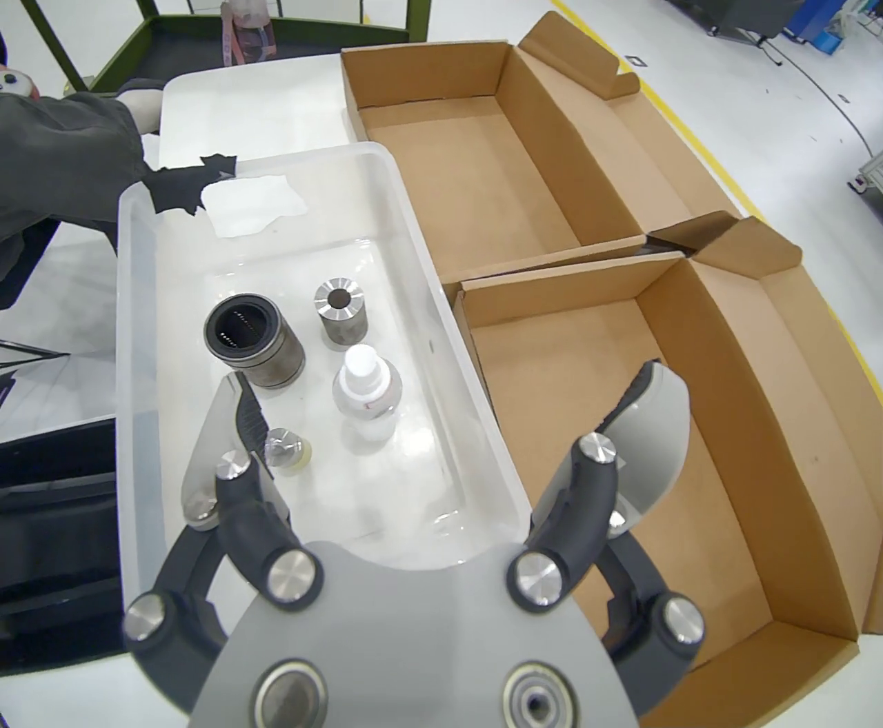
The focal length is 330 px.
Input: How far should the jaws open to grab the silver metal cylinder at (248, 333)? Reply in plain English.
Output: I'd estimate 4.7 cm.
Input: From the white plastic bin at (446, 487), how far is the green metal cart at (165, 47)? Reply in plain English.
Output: roughly 114.3 cm
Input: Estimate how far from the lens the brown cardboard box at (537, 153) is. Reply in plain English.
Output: 39.5 cm from the camera.
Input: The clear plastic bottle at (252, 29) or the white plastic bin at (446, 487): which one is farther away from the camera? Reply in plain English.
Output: The clear plastic bottle, it's more distant.
